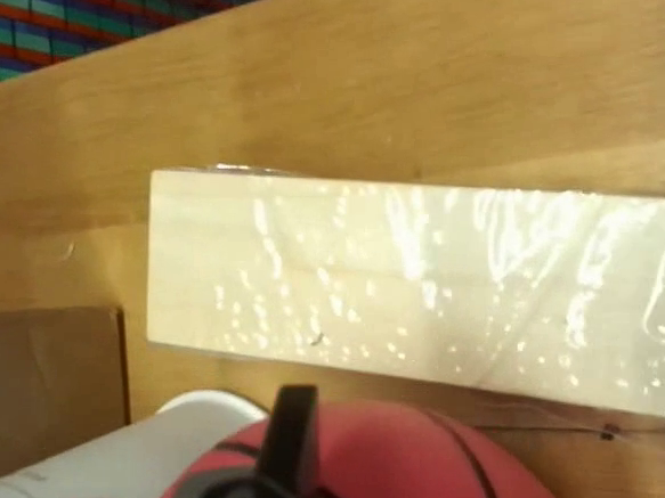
Camera-to-spot at pixel (x=621, y=76) range?
=> Around 220 millimetres.
From the camera, how far is the spot at pixel (x=542, y=348)?
=> Around 205 millimetres.
Please compare the spot at pixel (x=80, y=400) and the spot at pixel (x=395, y=74) and say which is nearer to the camera.
=> The spot at pixel (x=395, y=74).
Compared to the spot at pixel (x=394, y=479), how much farther from the lens is the spot at pixel (x=122, y=385)?
=> Around 151 millimetres.
Give me the depth of the spot at pixel (x=600, y=361).
=> Around 197 millimetres.
Now find how far the spot at pixel (x=621, y=76) is from the spot at pixel (x=395, y=74).
=> Around 69 millimetres.
